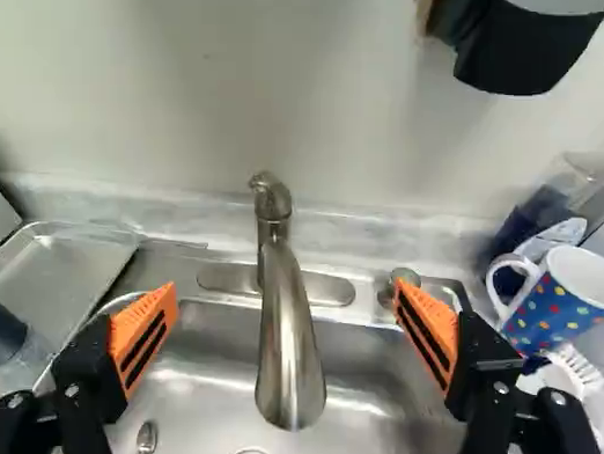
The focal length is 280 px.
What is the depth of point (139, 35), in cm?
33.0
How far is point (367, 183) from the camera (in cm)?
42.9
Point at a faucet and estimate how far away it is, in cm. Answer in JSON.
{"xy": [289, 387], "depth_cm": 18.5}
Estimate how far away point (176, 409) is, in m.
0.502
